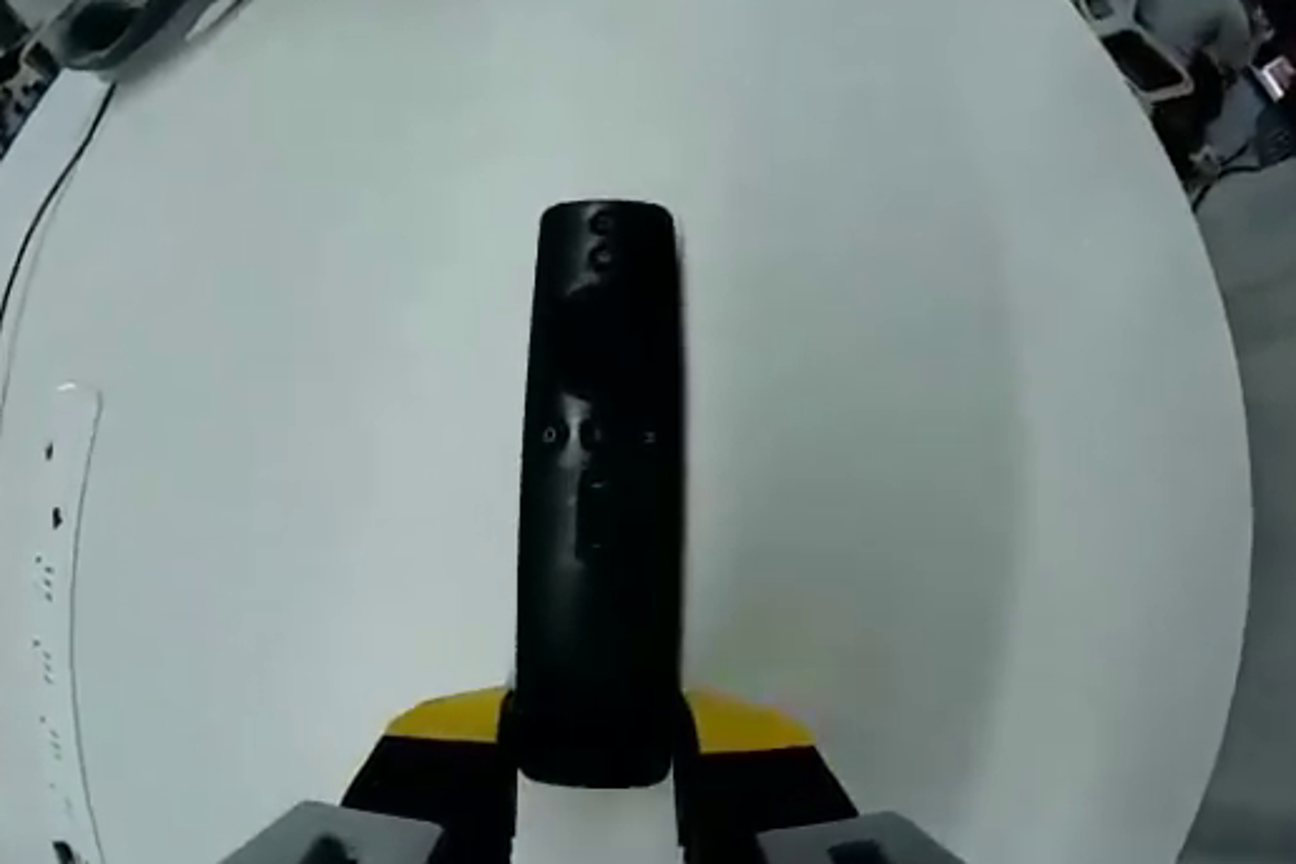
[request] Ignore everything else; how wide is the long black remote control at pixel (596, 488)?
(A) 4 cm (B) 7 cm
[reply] (A) 4 cm
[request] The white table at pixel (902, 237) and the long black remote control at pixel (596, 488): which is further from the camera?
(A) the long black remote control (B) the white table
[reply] (B) the white table
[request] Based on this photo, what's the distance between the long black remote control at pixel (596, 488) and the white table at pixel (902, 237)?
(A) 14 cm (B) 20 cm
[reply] (A) 14 cm
